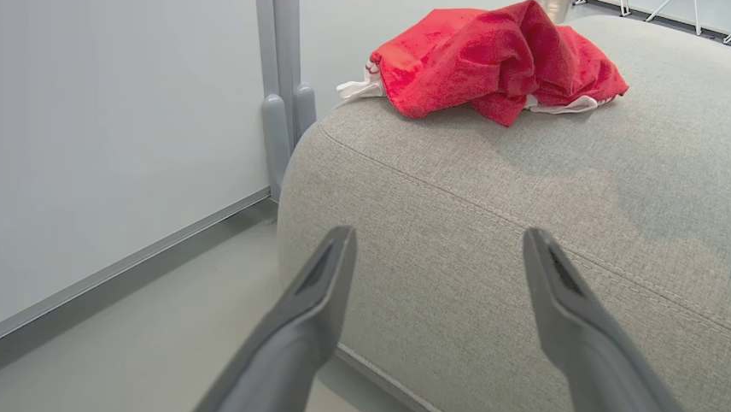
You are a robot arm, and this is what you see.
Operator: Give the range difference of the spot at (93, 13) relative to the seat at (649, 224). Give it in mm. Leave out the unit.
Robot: 188
